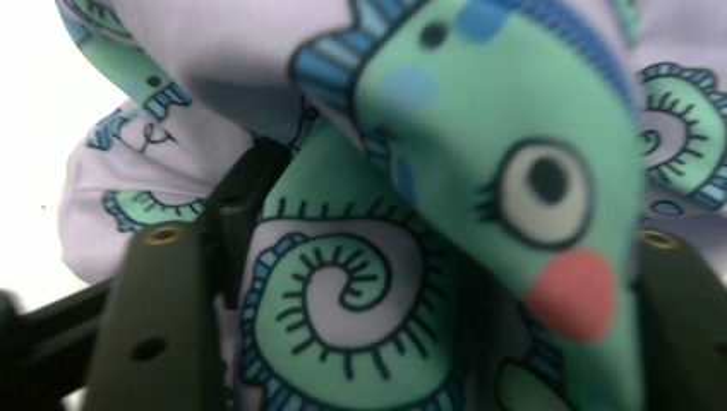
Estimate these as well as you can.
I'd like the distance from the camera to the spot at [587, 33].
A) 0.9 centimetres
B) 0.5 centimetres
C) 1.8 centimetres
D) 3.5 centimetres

D

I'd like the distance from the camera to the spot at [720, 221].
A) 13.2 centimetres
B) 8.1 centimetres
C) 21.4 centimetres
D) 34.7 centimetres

B

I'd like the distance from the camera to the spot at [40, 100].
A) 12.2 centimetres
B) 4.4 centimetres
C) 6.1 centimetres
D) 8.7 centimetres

A

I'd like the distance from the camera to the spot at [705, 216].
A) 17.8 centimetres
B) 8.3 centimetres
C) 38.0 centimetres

B

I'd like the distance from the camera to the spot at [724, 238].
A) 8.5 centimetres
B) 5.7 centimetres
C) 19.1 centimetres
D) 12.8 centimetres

A

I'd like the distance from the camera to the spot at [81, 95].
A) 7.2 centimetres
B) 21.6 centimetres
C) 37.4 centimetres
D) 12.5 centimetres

D

